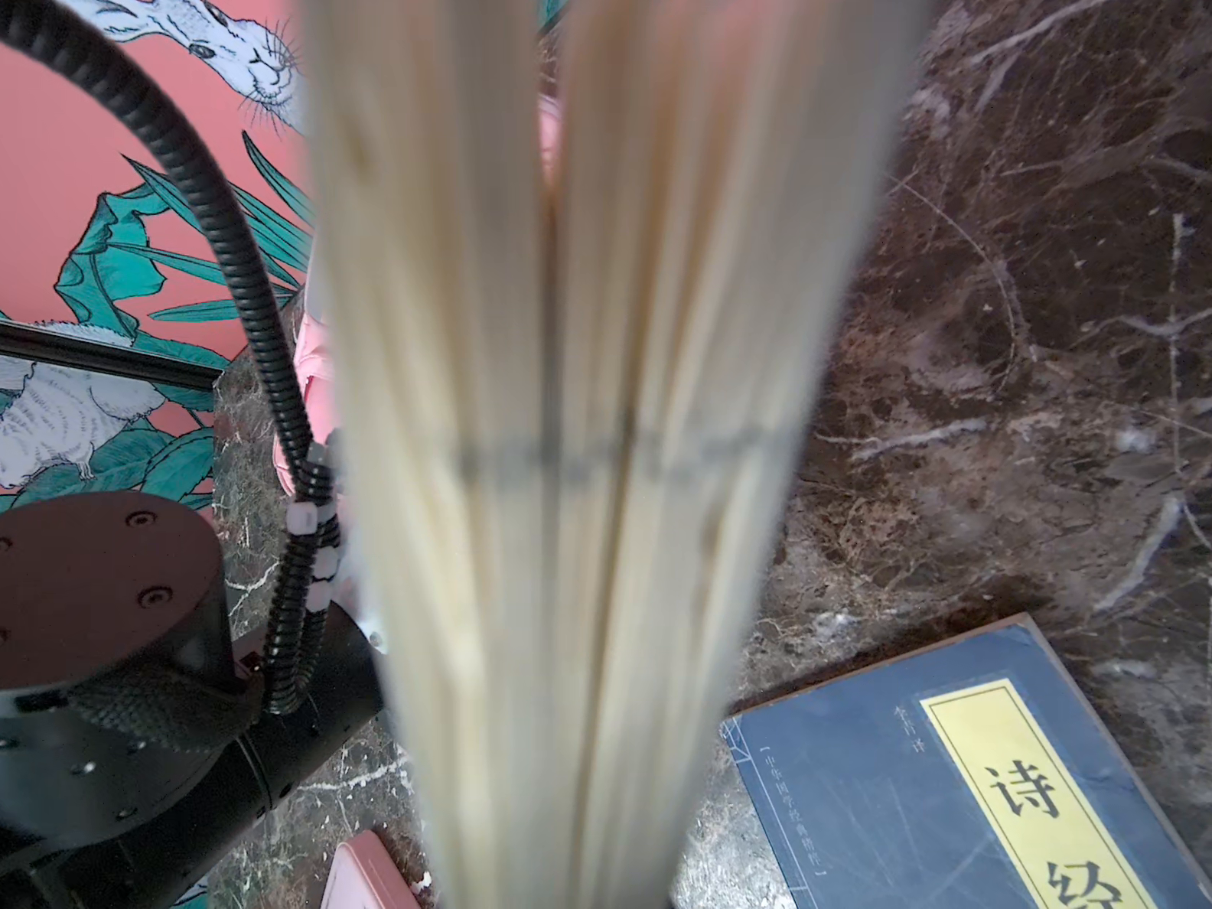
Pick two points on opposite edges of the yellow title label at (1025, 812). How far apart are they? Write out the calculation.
Real size ~ 3.0 cm
Opposite edges: (996, 832), (1074, 781)
Size in the image = sqrt((1074 - 996)**2 + (832 - 781)**2) = 93 px
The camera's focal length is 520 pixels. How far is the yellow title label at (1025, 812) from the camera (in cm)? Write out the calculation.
Distance = focal length * real size / size in the image = 520 * 3.0 / 93 = 16.8 cm
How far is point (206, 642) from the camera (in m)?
0.12
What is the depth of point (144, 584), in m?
0.12
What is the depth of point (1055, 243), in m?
0.19
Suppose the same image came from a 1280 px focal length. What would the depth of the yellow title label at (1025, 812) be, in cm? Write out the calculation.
Distance = focal length * real size / size in the image = 1280 * 3.0 / 93 = 41.3 cm
